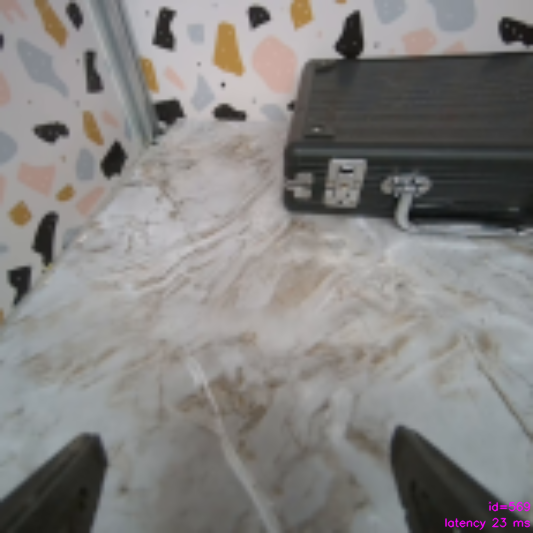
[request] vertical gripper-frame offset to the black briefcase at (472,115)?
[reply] up by 8.8 centimetres
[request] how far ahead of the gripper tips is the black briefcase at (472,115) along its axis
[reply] 20.6 centimetres
